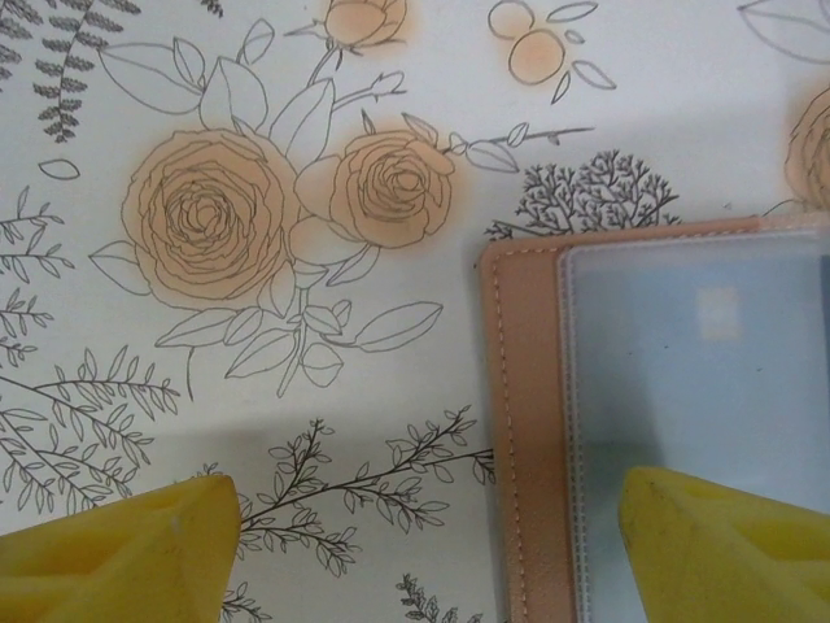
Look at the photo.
Please tell me the depth of the card holder seen at (551, 291) as seen from the camera. (Unit: m) Just the number.
Answer: 0.10
Shift needed to aim at the card holder seen at (551, 291), excluding any forward motion in m? Just the number. Positive means left and up.
Answer: -0.03, 0.03
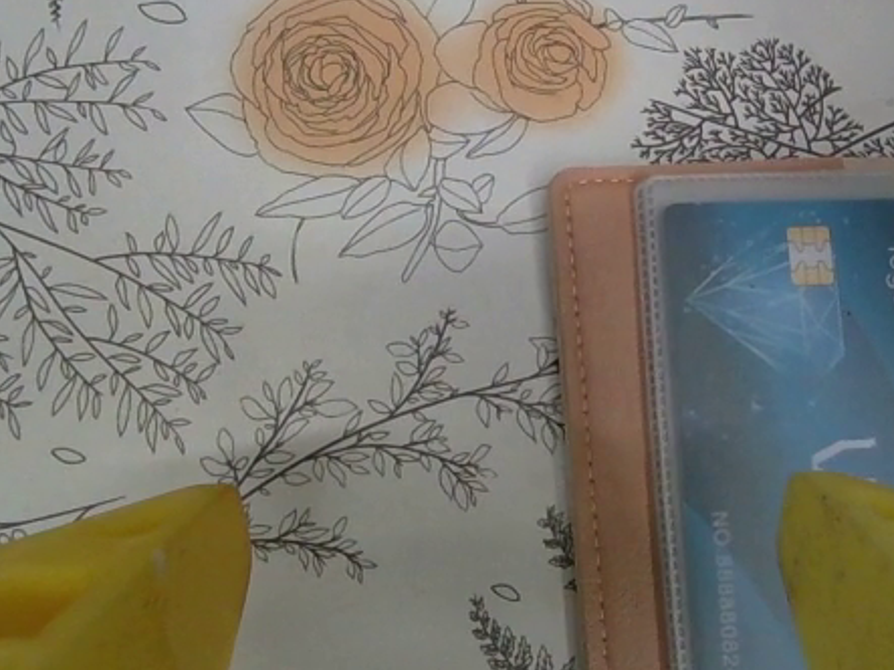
Please tell me the depth of the flowered table cloth seen at (239, 39) as seen from the camera. (Unit: m) Just the number.
Answer: 0.15
Shift needed to aim at the flowered table cloth seen at (239, 39), excluding any forward motion in m? Just the number. Use signs: + is left and up.
Answer: 0.05, 0.04
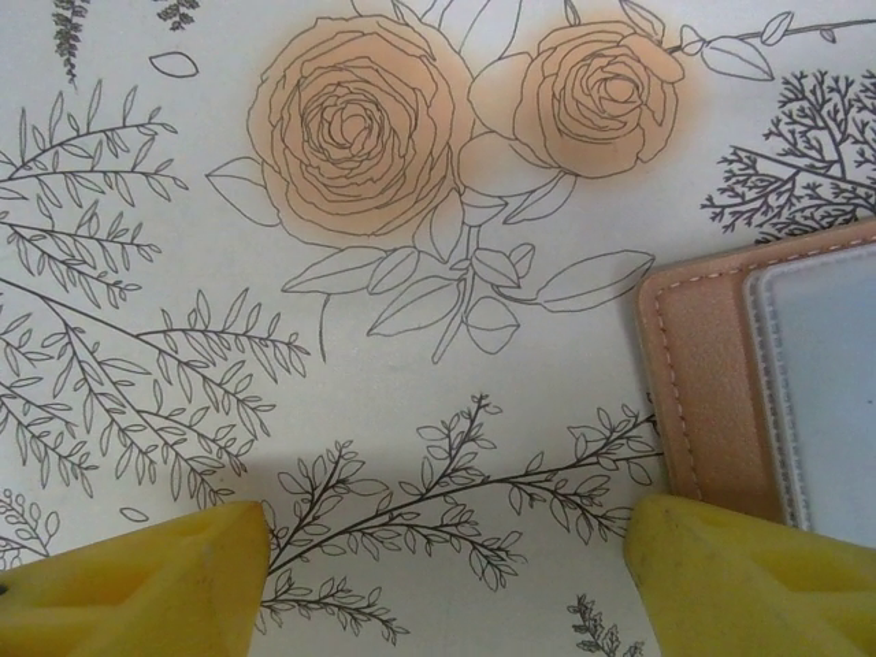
Please tell me the depth of the tan wallet seen at (701, 359) as seen from the camera. (Unit: m) Just the number.
Answer: 0.09
Shift needed to aim at the tan wallet seen at (701, 359), excluding any forward motion in m? Just the number. Count left and up as positive.
Answer: -0.04, 0.03
